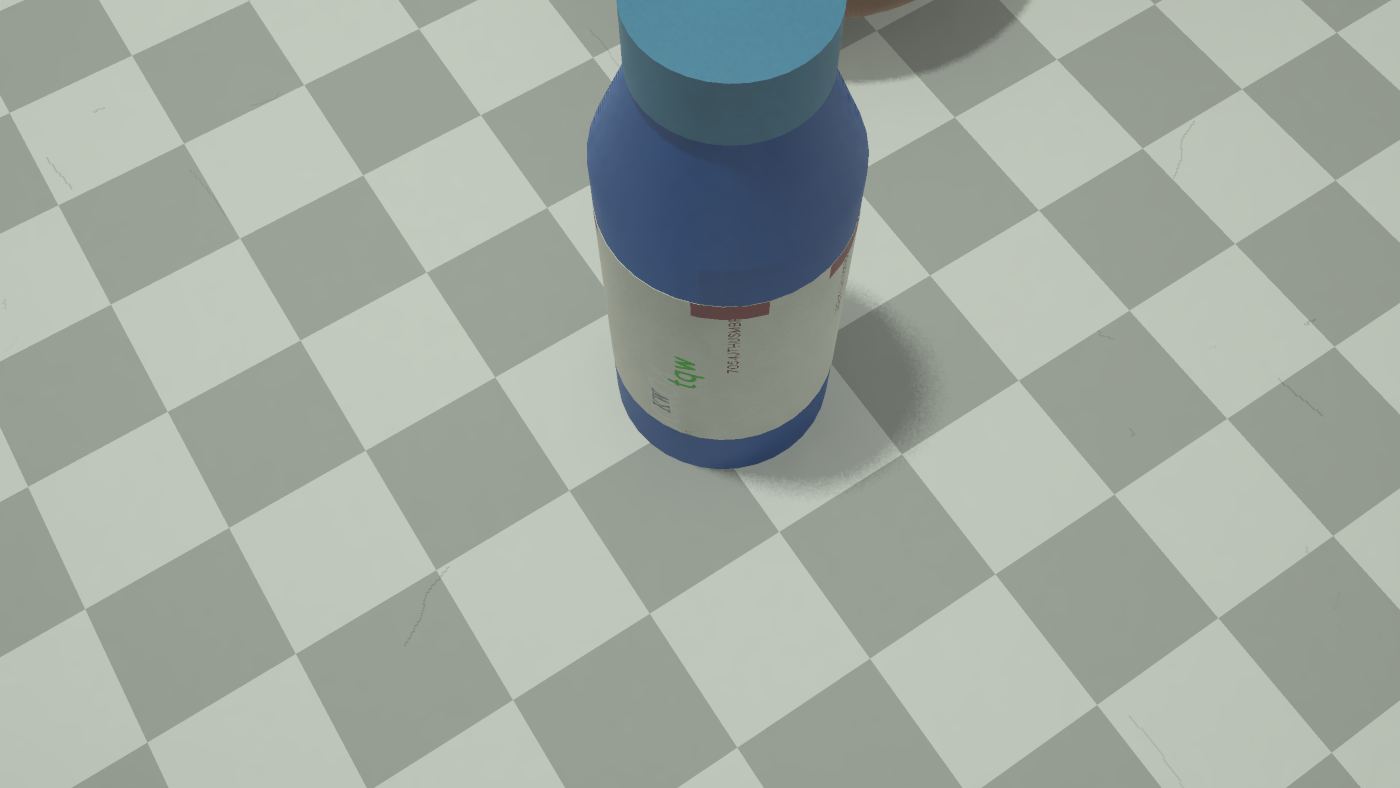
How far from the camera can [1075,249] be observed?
0.286 m

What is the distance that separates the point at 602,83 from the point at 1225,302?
0.145m

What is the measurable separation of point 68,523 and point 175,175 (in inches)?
3.23

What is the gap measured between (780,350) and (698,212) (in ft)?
0.135

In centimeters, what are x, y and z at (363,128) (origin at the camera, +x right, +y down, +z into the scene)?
(-7.6, -6.0, 30.0)

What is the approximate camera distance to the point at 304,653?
24.9 cm

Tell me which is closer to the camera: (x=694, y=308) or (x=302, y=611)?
(x=694, y=308)

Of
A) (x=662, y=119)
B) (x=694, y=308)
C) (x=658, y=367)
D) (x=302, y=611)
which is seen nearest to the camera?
(x=662, y=119)

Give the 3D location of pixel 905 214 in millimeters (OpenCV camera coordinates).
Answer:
(45, -39, 290)

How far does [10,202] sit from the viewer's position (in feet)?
0.959

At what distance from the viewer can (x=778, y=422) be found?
0.250m

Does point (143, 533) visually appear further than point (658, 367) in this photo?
Yes

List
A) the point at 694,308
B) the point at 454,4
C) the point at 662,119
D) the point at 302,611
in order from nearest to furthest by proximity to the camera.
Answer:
the point at 662,119 → the point at 694,308 → the point at 302,611 → the point at 454,4

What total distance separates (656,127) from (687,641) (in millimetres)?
107

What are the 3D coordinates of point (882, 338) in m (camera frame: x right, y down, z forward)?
(0.038, -0.012, 0.277)

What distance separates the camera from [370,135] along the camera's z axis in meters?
0.299

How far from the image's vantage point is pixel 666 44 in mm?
169

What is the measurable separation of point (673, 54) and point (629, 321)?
0.064 metres

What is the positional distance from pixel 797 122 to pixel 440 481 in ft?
0.394

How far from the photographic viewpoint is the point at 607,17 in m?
0.314

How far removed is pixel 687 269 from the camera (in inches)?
7.71

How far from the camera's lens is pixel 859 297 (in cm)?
28.1
